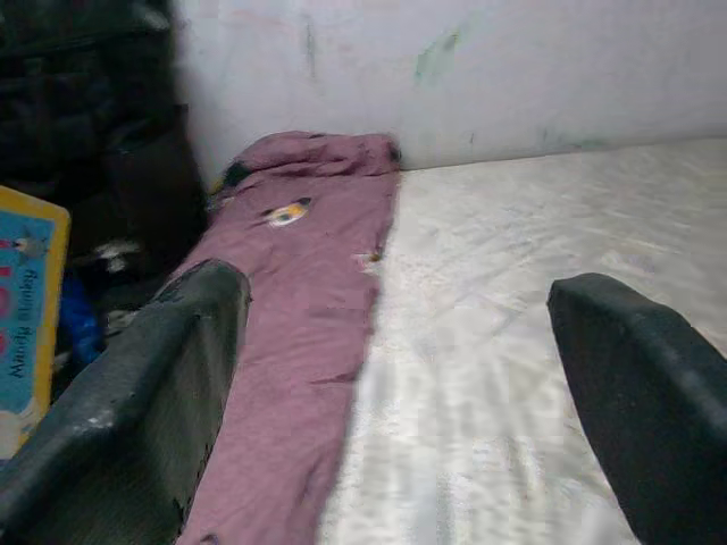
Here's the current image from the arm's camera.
When pixel 690,175 and pixel 665,436 are compared by distance to the camera, the closer is pixel 665,436.
Of pixel 412,240 and pixel 688,382, the one nearer the lens is pixel 688,382.
From pixel 356,189 to pixel 557,287 it is 104.3cm.
When pixel 557,287 and pixel 224,18 are compared by camera distance, the farther is pixel 224,18.
